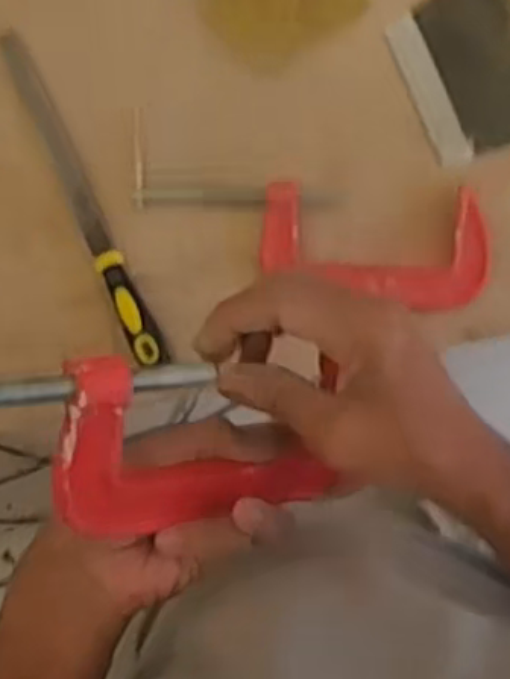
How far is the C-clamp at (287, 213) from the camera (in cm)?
73.0
